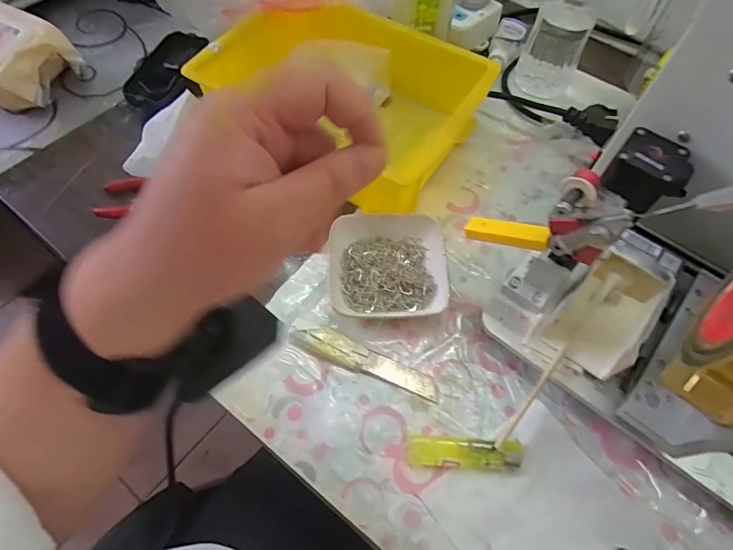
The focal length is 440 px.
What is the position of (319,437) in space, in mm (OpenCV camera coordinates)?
(-34, 117, 319)

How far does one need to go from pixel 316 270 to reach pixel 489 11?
374 mm

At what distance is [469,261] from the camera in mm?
396

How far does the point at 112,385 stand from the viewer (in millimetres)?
189

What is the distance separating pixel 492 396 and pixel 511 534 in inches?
3.60

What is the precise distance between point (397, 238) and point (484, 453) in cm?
18.9

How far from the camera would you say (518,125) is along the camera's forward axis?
0.474 meters

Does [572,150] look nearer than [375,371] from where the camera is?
No

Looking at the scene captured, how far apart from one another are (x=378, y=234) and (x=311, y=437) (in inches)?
7.06

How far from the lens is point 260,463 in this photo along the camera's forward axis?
1.298ft

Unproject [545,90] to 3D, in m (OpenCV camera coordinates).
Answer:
(0.204, -0.210, 0.505)

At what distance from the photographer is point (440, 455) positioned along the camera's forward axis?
0.314 meters

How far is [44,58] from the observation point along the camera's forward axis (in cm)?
46.4

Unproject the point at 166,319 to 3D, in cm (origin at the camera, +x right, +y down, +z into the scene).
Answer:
(-8.1, 1.8, 17.9)

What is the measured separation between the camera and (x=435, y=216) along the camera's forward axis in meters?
0.417

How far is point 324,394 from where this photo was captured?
13.14 inches

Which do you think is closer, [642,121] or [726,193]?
[726,193]

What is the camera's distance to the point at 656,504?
0.997 feet

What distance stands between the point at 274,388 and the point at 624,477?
0.259 meters

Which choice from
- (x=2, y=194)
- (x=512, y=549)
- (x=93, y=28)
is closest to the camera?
(x=512, y=549)

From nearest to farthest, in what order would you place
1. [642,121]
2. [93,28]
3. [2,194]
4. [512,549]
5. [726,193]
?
[726,193], [512,549], [642,121], [2,194], [93,28]

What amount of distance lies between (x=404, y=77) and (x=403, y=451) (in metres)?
0.360

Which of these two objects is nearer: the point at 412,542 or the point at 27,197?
the point at 412,542
